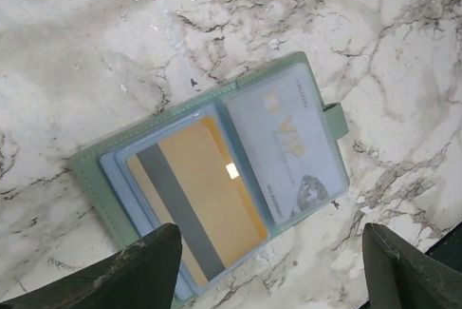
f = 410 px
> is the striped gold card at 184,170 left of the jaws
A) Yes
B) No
A
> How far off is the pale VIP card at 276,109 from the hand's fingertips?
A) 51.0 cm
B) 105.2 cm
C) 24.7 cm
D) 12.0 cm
D
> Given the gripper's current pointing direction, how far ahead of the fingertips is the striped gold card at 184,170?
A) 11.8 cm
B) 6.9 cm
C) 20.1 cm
B
